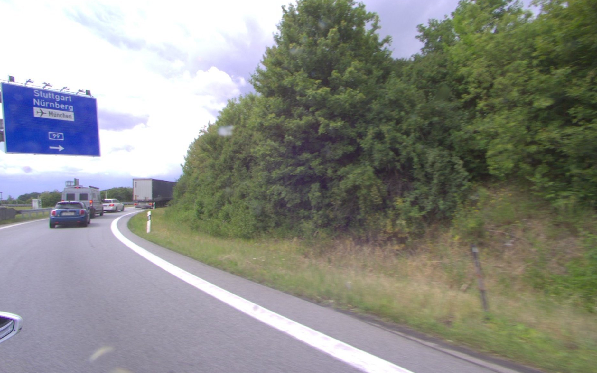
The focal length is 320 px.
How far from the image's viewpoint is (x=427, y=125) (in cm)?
912

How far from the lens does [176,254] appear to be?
842 centimetres

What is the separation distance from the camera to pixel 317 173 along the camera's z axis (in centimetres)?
1115

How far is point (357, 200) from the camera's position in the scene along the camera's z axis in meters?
9.98

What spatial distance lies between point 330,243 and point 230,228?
5572mm

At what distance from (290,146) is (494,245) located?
7.19 m

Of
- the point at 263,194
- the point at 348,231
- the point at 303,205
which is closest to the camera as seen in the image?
the point at 348,231

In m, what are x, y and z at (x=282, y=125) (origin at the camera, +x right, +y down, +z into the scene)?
(-0.56, -2.01, 10.97)

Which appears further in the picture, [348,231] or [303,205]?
[303,205]

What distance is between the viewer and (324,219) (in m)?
10.7

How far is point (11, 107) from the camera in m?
26.9

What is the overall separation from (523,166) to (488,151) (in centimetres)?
155

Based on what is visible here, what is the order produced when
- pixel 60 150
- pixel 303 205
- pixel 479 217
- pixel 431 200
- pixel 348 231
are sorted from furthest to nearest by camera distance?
pixel 60 150
pixel 303 205
pixel 348 231
pixel 431 200
pixel 479 217

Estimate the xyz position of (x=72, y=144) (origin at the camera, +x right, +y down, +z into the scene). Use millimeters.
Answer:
(-21260, -3742, 30098)

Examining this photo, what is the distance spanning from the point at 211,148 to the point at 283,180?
321 inches

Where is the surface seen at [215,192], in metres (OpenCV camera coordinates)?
(-4.64, 0.31, 17.72)

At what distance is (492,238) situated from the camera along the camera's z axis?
7.41 metres

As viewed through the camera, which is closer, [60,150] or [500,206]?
[500,206]

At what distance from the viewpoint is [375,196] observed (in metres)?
8.74

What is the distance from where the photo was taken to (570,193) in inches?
271

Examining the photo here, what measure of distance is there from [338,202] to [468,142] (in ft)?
13.8

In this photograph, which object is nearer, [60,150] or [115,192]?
[60,150]

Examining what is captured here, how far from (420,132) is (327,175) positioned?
3596 millimetres
